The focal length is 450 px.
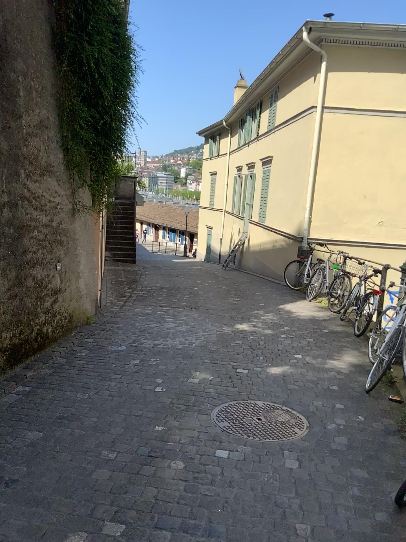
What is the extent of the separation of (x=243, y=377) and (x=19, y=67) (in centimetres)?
358

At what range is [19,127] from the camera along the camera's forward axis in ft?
13.5

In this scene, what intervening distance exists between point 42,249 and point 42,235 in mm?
154

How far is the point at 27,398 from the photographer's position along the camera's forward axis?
3455 millimetres

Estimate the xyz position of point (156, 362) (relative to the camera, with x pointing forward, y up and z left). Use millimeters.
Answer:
(4504, -927, 475)

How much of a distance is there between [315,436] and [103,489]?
1483mm

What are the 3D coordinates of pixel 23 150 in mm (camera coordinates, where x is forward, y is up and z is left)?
(4250, 1124, 1708)

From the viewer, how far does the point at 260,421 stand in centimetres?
327

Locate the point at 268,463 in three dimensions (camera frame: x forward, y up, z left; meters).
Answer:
(2.68, -1.16, -0.39)

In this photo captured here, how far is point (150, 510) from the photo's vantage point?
217cm

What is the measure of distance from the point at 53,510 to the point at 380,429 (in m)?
2.25

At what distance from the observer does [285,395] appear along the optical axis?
3789 mm

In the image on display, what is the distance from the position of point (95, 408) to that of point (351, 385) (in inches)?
89.5

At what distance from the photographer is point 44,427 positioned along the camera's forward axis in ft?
9.81

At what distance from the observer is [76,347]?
484 centimetres

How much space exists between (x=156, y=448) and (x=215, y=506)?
2.12 feet

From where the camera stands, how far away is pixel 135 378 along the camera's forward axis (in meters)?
3.99

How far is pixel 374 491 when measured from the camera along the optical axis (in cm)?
244
